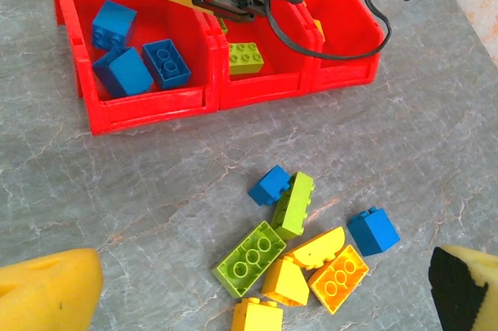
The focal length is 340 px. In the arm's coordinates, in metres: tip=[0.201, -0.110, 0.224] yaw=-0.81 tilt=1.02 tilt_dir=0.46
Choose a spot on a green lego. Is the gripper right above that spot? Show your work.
Green lego: pixel (245, 58)
Spot straight below the gripper: (149, 303)
Gap right in the image ≈ 0.066 m
Gap up in the image ≈ 0.259 m
Image right, in the arm's axes = (cos(yaw), sin(yaw)) = (cos(-0.81), sin(-0.81)) = (0.689, -0.724)
Image up, in the arm's axes = (-sin(yaw), cos(yaw)) = (0.724, 0.689)
Move = gap right × image right + gap up × image up = 0.066 × (0.689, -0.724) + 0.259 × (0.724, 0.689) = (0.233, 0.131) m
Target = tip + move = (0.201, -0.110) + (0.233, 0.131) = (0.434, 0.021) m
Length of the move = √(0.233² + 0.131²) = 0.267 m
Lined up (within 0.02 m)? 0.267 ≥ 0.02, so no
